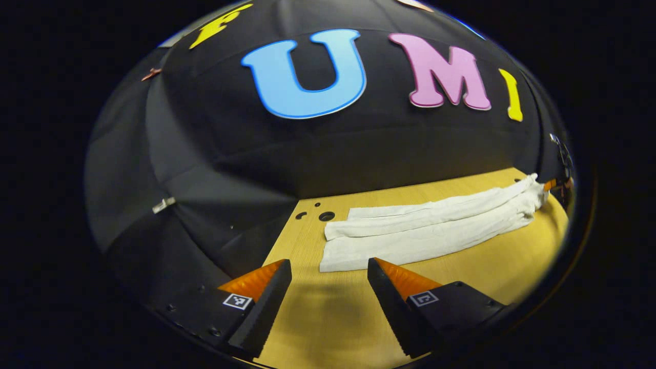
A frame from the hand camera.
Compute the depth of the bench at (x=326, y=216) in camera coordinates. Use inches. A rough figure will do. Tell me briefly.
About 21 inches from the camera.
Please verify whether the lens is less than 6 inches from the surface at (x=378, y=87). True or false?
false
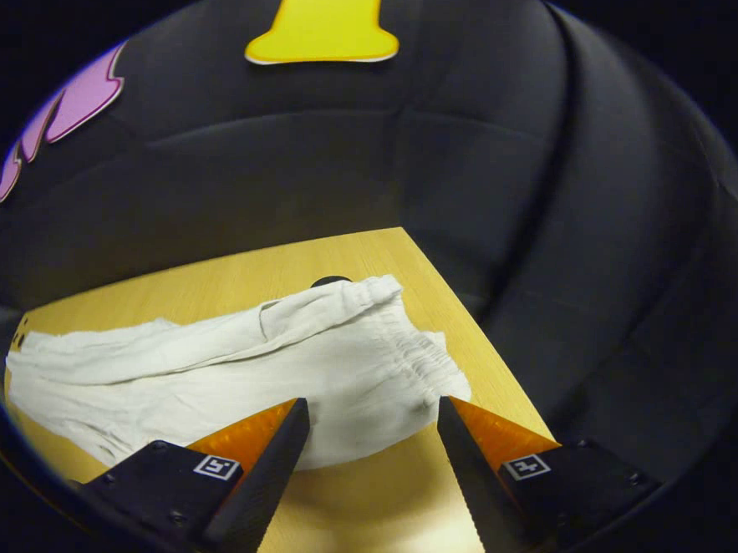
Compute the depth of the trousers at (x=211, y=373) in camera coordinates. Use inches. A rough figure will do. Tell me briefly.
About 7 inches from the camera.
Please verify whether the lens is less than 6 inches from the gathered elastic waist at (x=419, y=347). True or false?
false
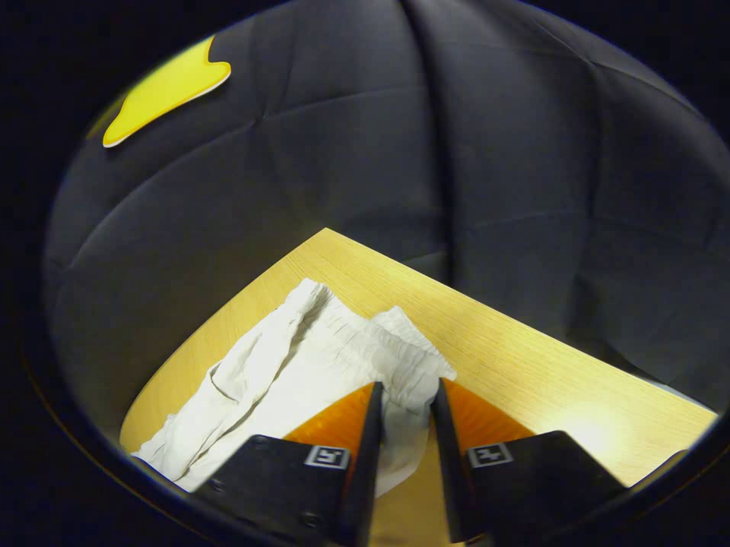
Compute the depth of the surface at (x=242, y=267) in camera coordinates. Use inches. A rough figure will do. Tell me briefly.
About 14 inches from the camera.
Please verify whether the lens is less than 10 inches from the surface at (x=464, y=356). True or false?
true
